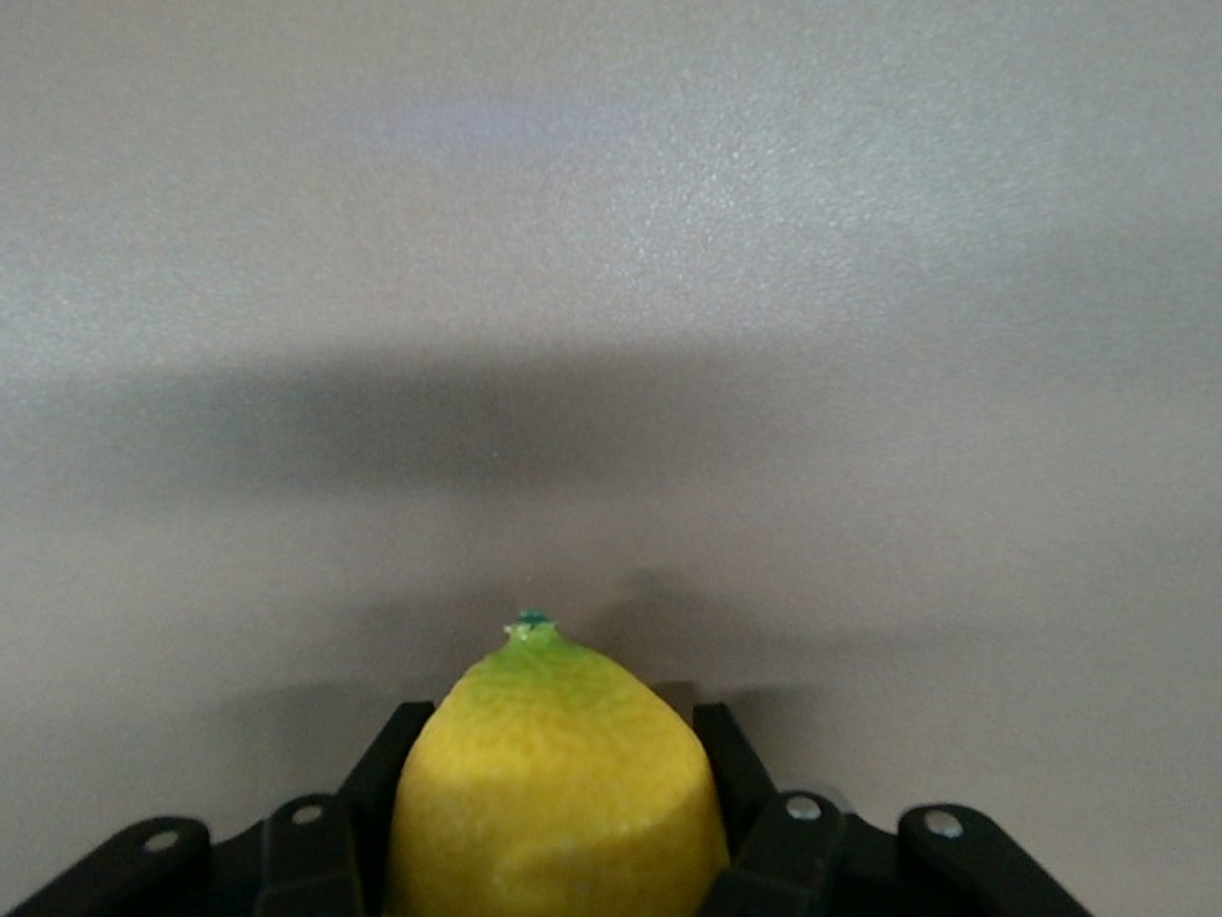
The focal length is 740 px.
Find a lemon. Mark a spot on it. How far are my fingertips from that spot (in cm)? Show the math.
Where the fingertips would meet: at (566, 730), depth ≈ 16.4 cm
Lemon: at (558, 797), depth ≈ 11.0 cm
Forward = object depth − fingertip depth = 11.0 − 16.4 = -5.4 cm
Right of the fingertips ≈ 0.2 cm
Down from the fingertips ≈ -1.0 cm
Distance = √(forward² + right² + down²) = √((-5.4)² + 0.2² + (-1.0)²) = 5.5 cm
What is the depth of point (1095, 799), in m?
0.161
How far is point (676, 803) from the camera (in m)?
0.115
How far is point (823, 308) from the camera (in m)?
0.143
